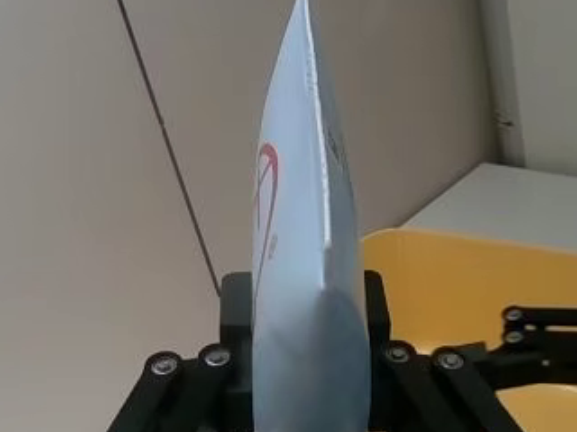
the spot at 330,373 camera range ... 141mm
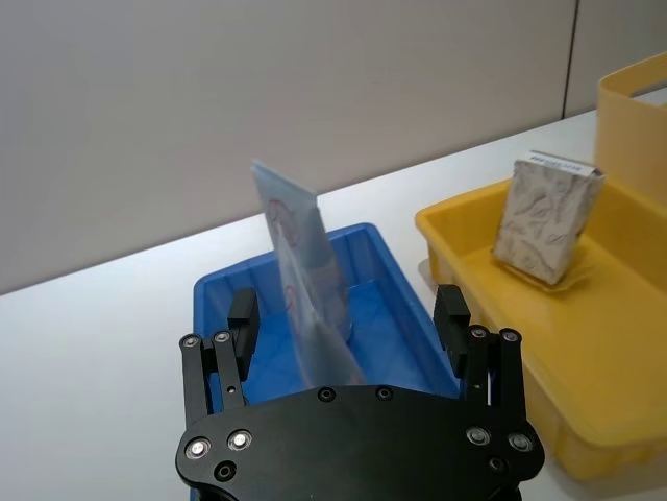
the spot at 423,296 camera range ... 404mm
